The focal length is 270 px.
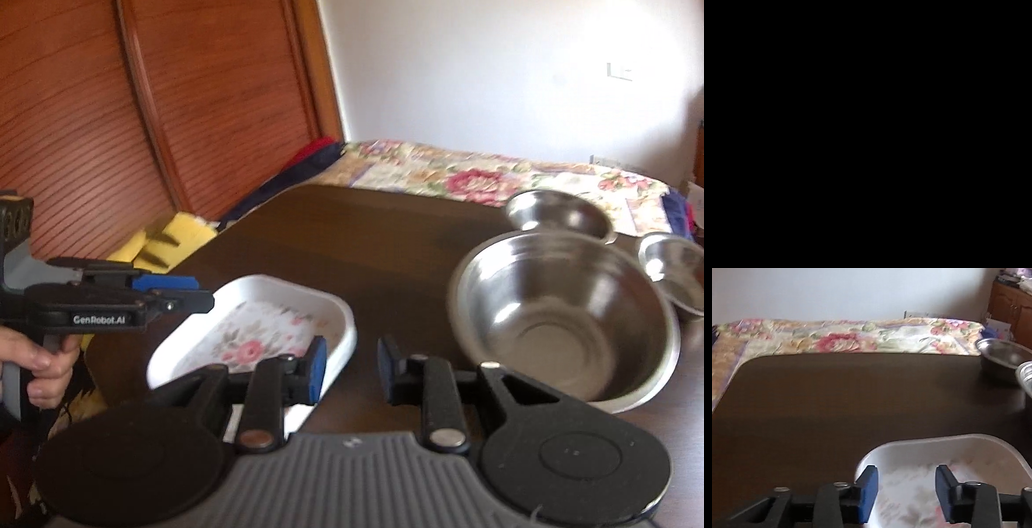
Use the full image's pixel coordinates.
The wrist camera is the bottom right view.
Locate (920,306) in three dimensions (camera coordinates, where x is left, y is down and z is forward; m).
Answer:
(-0.401, -0.785, 2.172)

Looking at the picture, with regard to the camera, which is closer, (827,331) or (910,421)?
(910,421)

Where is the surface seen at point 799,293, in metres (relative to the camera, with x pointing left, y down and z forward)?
(0.598, -0.833, 1.974)

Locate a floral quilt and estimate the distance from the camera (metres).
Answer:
(848, 338), 1.209 metres

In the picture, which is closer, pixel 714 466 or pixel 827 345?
pixel 714 466

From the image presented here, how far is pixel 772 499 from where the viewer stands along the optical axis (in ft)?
0.293

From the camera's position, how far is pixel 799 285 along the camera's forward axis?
1943 millimetres

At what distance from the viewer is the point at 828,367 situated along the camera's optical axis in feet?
1.386

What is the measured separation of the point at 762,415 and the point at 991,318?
2321mm

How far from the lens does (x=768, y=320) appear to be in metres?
1.328

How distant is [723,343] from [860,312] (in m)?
1.339

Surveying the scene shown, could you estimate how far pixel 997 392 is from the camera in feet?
1.266

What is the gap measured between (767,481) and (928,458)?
155 mm

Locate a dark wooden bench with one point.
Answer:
(819, 412)

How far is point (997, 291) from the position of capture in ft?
6.742

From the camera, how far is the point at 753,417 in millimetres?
311

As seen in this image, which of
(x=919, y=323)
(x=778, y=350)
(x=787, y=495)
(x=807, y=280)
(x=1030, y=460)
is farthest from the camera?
(x=807, y=280)

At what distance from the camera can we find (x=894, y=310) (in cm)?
217.1

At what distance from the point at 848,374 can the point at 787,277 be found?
6.071 ft
